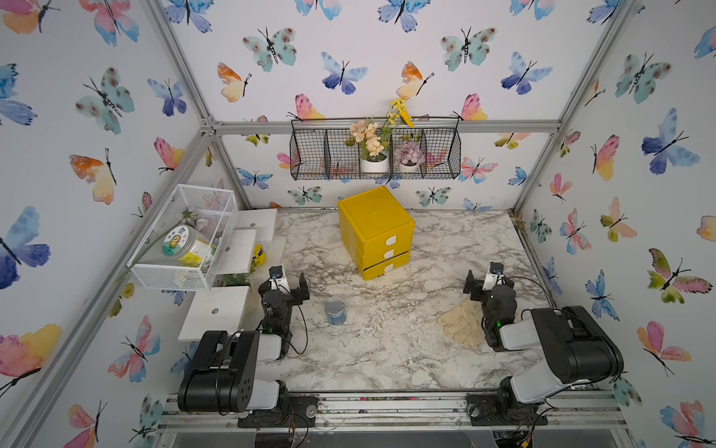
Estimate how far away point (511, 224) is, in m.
1.19
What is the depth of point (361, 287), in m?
1.01
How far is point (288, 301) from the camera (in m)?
0.80
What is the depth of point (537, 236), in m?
1.14
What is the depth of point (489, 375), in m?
0.82
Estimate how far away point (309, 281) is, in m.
1.02
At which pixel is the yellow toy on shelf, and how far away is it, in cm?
(259, 254), 99.4 cm
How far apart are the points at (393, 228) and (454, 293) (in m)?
0.34
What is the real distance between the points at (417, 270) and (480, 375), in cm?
38.5
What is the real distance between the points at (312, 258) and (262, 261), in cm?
18.1
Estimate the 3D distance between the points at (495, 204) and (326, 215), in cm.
75.0
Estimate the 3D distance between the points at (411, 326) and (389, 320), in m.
0.07
